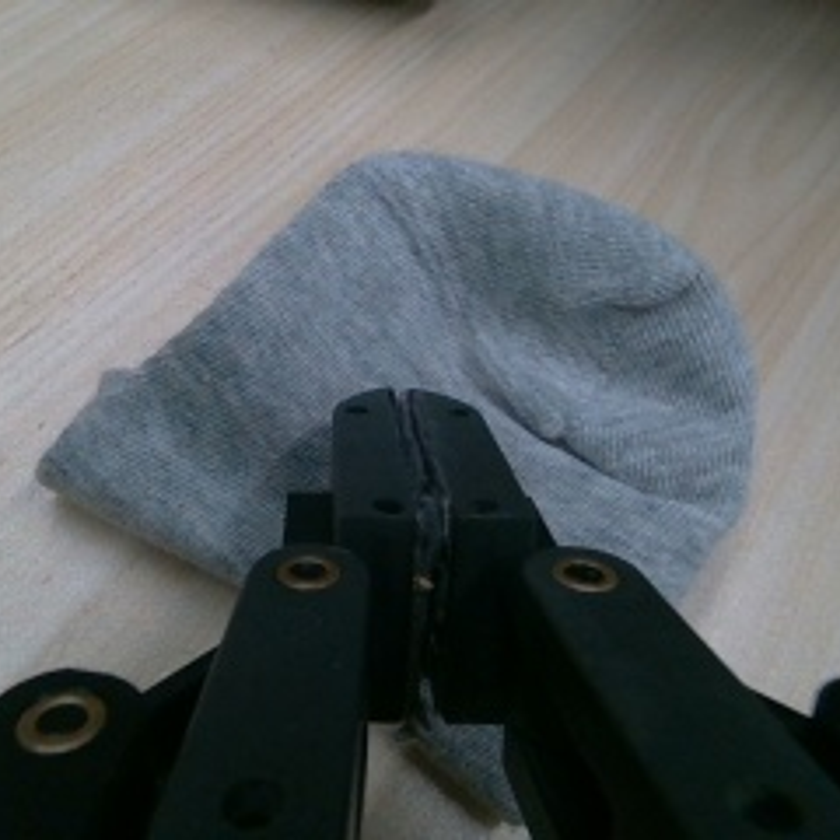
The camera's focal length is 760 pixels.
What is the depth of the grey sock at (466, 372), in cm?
10.7
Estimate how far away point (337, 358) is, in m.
0.104
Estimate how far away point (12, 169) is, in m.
0.140
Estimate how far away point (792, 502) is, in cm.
12.8
